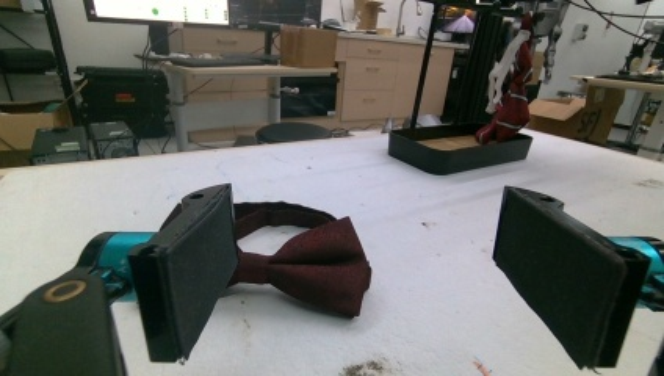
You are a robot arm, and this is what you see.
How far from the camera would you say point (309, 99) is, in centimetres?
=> 283.7 cm
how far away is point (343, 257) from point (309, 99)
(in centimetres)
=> 276.3 cm
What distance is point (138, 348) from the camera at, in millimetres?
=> 152 mm
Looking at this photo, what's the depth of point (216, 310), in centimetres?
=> 17.9 cm
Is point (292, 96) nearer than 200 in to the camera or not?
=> yes
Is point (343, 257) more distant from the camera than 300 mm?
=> no
